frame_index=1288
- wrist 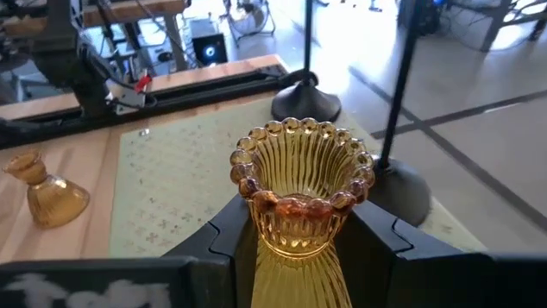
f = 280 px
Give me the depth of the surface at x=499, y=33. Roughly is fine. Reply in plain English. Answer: Roughly 2.7 m.
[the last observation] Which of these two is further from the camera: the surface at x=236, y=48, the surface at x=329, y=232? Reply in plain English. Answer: Looks like the surface at x=236, y=48.
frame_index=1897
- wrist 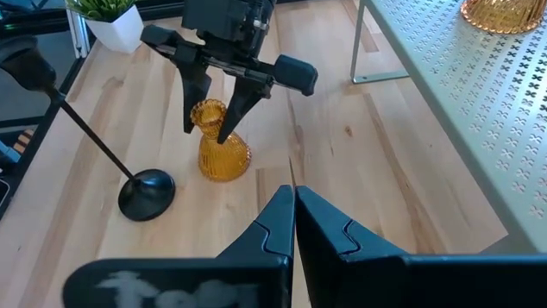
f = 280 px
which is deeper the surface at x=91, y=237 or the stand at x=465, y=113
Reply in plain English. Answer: I'd go with the surface at x=91, y=237.
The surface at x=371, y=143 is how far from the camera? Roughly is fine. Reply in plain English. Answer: 0.4 m from the camera.
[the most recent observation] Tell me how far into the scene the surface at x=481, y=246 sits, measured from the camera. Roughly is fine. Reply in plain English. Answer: I'd estimate 0.3 m.
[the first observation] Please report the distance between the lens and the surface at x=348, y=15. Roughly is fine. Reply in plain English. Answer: The camera is 3.8 m from the surface at x=348, y=15.
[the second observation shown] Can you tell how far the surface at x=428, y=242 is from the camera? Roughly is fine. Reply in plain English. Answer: 0.3 m, roughly.
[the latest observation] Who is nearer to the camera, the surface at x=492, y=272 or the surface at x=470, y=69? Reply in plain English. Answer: That would be the surface at x=492, y=272.
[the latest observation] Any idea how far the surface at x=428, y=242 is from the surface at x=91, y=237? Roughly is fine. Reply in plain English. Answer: Somewhere around 0.4 m.
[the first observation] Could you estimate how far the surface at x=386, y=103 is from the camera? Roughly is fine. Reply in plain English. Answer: It's roughly 2.1 m from the lens.
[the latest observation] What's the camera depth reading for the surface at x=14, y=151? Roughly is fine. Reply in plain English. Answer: Its depth is about 0.4 m.
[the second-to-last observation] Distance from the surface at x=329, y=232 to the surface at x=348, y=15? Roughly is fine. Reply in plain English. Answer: Roughly 4.3 m in a straight line.
